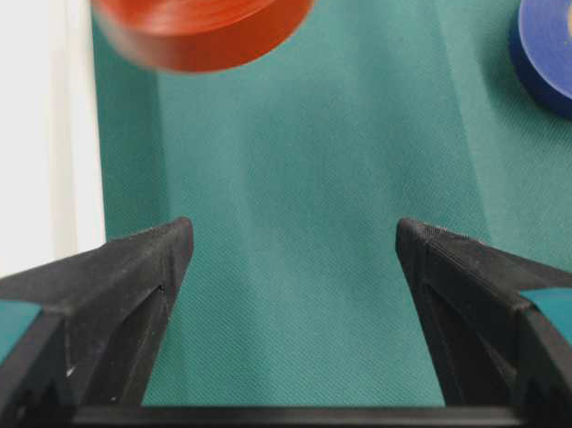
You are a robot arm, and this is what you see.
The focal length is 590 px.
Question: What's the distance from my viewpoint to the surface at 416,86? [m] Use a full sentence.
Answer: The camera sees the surface at 416,86 at a depth of 0.250 m.

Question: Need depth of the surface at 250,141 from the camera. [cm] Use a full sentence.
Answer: The surface at 250,141 appears at a camera distance of 25.4 cm.

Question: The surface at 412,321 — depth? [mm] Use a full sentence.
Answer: In camera coordinates, the surface at 412,321 has a depth of 232 mm.

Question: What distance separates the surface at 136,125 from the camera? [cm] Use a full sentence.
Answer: In camera coordinates, the surface at 136,125 has a depth of 26.1 cm.

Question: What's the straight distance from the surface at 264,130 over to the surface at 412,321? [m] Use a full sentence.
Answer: The vector from the surface at 264,130 to the surface at 412,321 has a length of 0.101 m.

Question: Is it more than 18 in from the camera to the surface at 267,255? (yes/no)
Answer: No.

